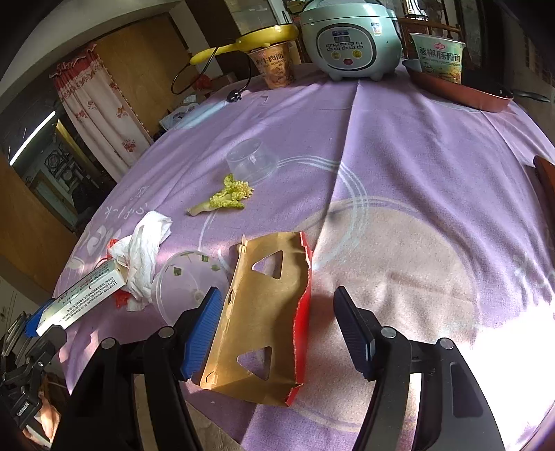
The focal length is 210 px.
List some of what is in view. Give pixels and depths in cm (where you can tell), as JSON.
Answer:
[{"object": "clear plastic lid", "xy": [187, 281]}, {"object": "yellow-green vegetable scrap", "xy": [228, 197], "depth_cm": 19.9}, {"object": "small clear cup", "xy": [251, 161]}]

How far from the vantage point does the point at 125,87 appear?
45.57 inches

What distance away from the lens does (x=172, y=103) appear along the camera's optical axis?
1.659 metres

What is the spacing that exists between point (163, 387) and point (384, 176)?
0.202 m

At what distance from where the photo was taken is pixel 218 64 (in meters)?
1.724

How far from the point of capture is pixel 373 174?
17.2cm

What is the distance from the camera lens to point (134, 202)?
306 mm

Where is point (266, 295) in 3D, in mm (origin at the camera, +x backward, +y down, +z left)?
(-134, 38, 8)

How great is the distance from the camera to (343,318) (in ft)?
0.317

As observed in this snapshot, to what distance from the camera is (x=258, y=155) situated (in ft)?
0.663

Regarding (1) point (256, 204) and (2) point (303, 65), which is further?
(2) point (303, 65)

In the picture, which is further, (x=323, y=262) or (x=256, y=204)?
(x=256, y=204)

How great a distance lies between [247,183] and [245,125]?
0.187m

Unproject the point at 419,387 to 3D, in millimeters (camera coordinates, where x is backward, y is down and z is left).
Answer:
(-74, 81, -75)

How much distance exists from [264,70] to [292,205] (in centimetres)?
42.9

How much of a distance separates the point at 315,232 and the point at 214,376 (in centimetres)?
12.4

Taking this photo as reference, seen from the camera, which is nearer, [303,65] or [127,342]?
[127,342]

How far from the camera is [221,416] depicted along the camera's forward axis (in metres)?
0.096
